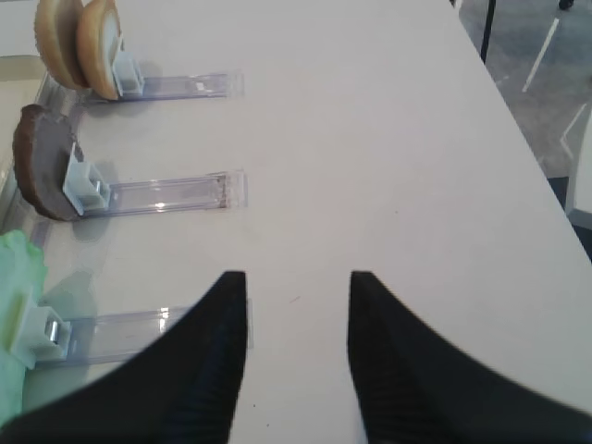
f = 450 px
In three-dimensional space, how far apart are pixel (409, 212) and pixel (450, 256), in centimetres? 5.2 centimetres
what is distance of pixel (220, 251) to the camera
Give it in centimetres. 36.7 centimetres
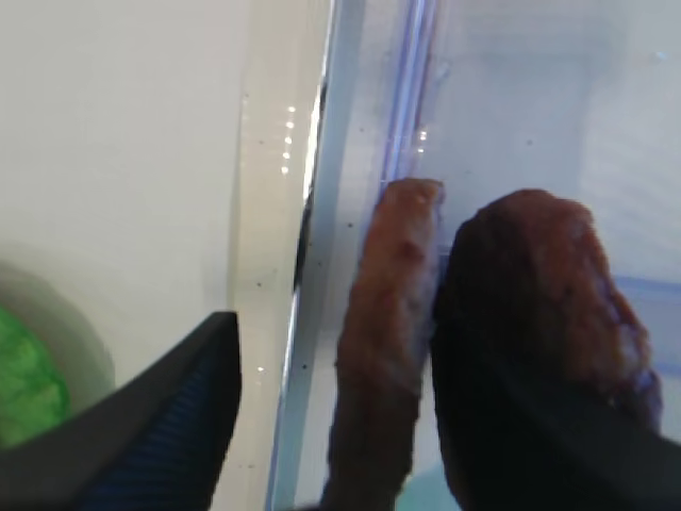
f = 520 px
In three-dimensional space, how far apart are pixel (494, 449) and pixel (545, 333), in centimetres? 2.2 centimetres
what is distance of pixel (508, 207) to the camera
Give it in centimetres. 11.6 centimetres
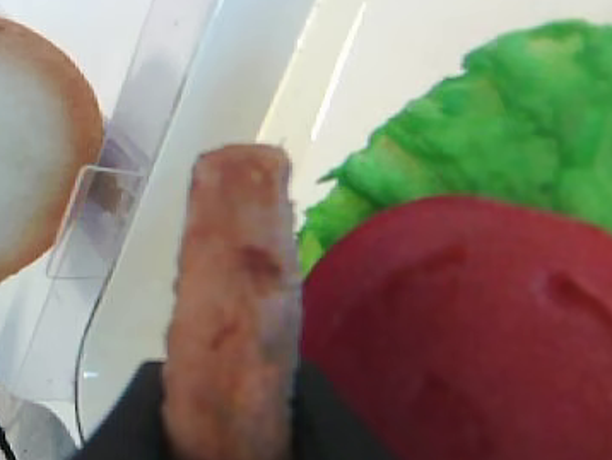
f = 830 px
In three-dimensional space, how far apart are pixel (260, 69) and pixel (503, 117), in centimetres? 9.4 centimetres
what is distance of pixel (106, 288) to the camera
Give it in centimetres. 24.2 centimetres
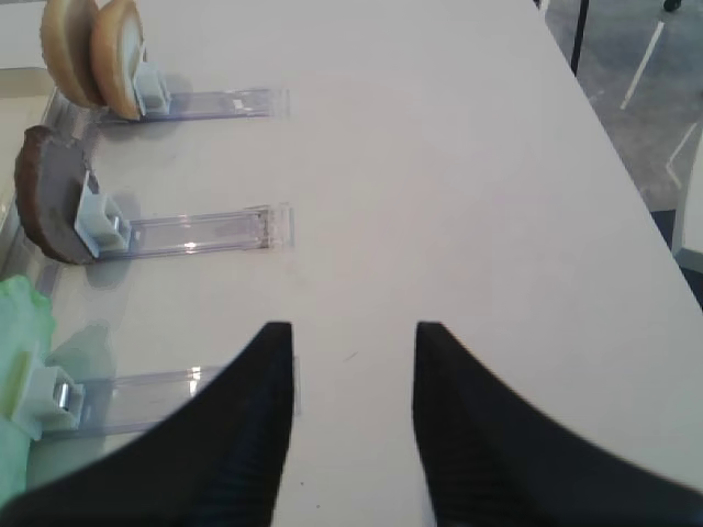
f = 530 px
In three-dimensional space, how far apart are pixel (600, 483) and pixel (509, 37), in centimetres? 56.7 centimetres
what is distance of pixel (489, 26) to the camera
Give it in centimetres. 56.9 centimetres
